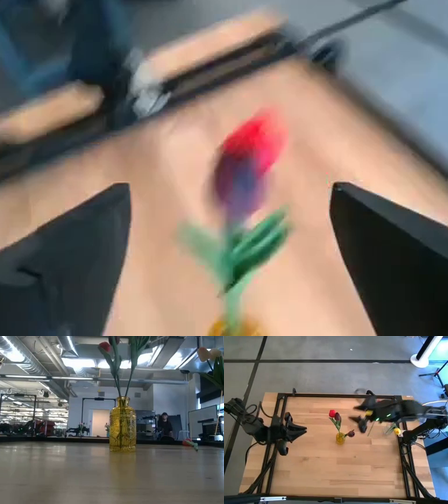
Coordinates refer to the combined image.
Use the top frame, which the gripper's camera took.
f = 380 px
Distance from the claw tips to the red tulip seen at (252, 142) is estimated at 123 mm.
